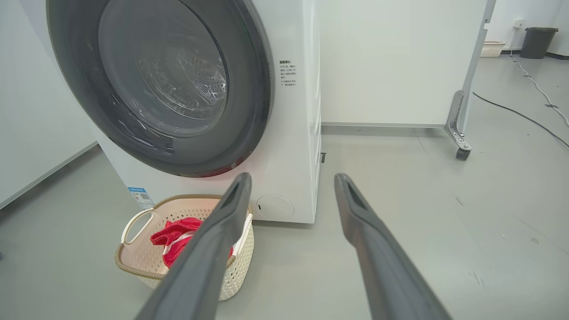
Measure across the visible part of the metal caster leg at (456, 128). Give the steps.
True size ≈ 23.6 cm
Opposite edges: (452, 100), (461, 159)
Size in the image = √((461 - 452)² + (159 - 100)²) = 60 px
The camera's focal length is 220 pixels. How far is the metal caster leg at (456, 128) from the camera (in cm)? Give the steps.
Depth = focal length · true size / size in the image = 220 · 23.6 / 60 = 86.5 cm
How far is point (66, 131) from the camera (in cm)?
97.0
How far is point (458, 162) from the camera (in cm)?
80.9
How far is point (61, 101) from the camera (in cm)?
94.4
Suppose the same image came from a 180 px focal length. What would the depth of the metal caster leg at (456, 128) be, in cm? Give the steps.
Depth = focal length · true size / size in the image = 180 · 23.6 / 60 = 70.8 cm
